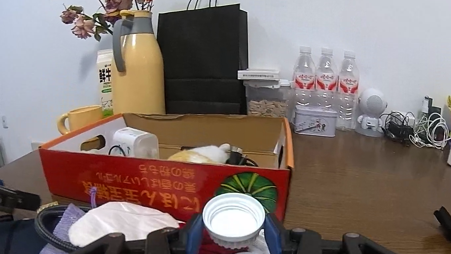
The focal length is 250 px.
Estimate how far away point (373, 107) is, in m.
0.586
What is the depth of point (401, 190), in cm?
31.3
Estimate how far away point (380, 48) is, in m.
0.578
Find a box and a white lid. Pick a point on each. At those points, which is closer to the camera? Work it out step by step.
Box: pixel (167, 183), depth ≈ 23.5 cm
White lid: pixel (232, 221), depth ≈ 14.4 cm
Depths: 14.4 < 23.5
Closer to the camera: white lid
